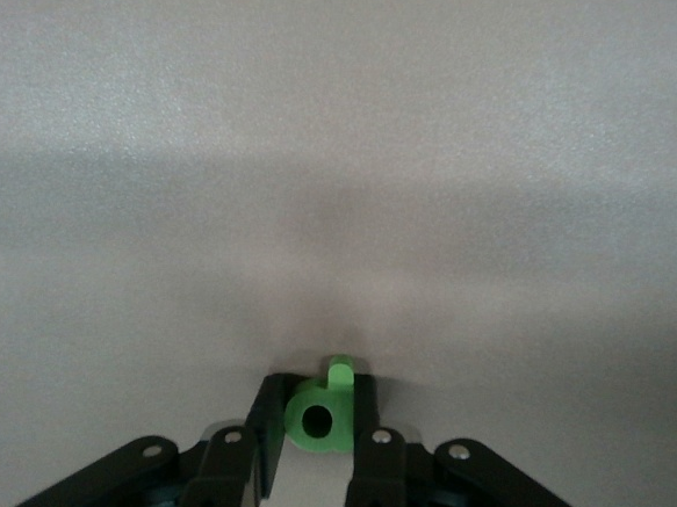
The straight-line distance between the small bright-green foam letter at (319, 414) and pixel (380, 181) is 0.082 m.
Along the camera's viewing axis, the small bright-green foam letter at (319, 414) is 0.155 m out.
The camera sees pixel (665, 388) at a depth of 0.150 m.
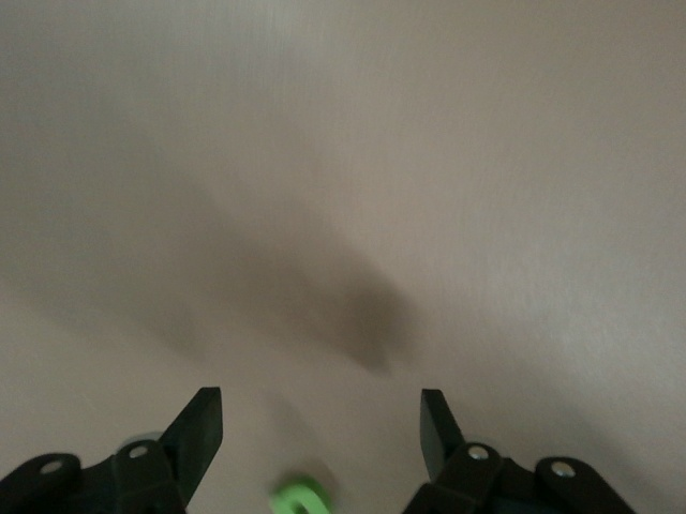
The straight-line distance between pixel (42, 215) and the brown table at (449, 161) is 0.176 m.
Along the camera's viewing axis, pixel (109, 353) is 0.190 m out.
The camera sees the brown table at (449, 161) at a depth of 0.170 m.
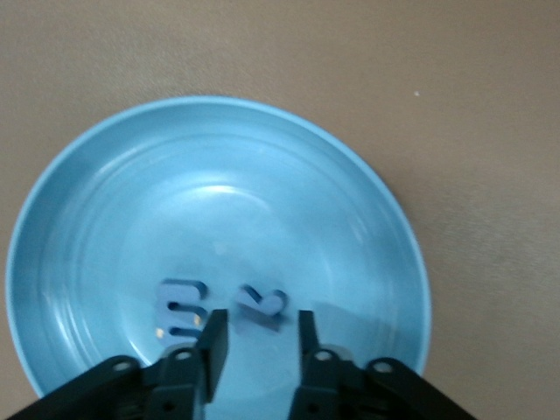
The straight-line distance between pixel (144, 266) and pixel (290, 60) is 0.126 m.
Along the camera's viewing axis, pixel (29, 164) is 0.178 m out.
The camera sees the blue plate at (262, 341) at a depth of 0.179 m.
